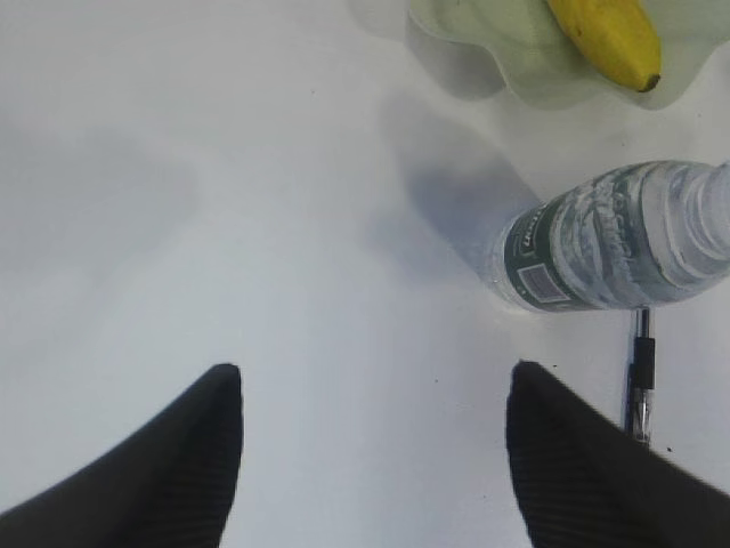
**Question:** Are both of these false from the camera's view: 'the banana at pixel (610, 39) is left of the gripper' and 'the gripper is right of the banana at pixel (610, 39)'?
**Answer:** yes

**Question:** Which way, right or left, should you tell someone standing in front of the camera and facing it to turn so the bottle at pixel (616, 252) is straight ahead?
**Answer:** left

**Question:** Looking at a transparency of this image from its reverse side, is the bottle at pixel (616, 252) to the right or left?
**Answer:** left

